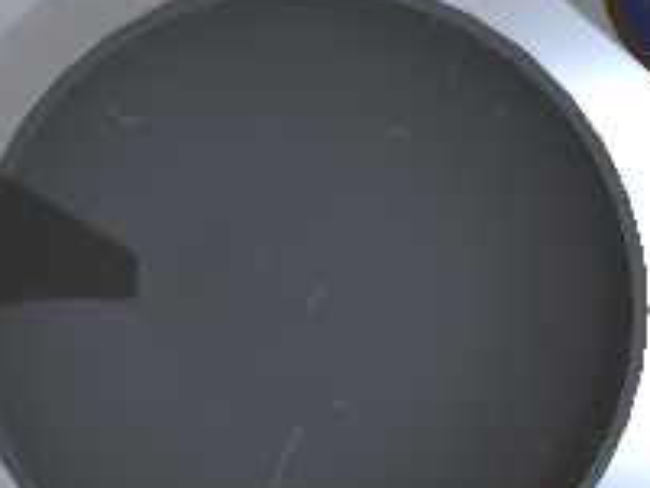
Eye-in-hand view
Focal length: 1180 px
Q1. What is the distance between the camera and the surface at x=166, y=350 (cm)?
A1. Approximately 25.9 cm

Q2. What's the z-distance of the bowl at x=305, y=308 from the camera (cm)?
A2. Approximately 25.8 cm

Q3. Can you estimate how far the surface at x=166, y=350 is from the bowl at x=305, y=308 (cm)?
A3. Approximately 3.2 cm

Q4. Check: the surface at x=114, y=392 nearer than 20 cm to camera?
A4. No

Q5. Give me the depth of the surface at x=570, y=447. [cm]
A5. Approximately 24.3 cm

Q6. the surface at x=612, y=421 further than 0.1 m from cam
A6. Yes

